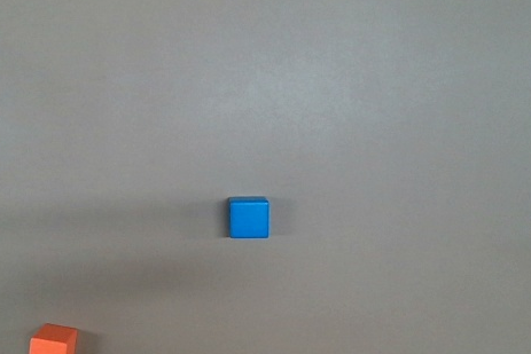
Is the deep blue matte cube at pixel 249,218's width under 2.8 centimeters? No
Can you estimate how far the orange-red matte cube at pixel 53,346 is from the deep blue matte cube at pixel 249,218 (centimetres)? 31.7 centimeters
